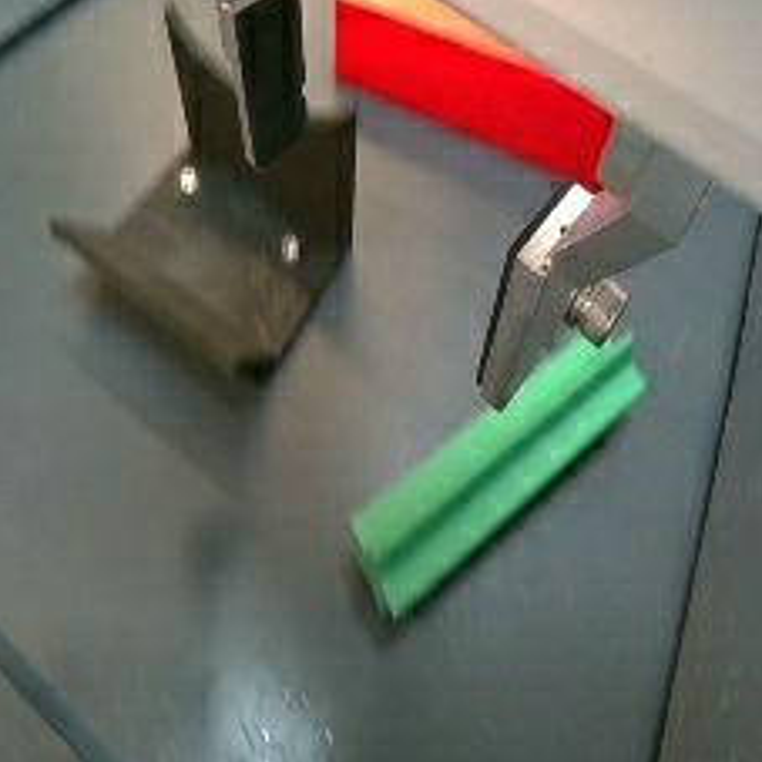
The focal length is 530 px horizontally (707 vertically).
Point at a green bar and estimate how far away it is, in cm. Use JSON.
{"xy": [438, 515], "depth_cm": 21.6}
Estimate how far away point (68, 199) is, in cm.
32.1
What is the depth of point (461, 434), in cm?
23.9
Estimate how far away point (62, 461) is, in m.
0.249
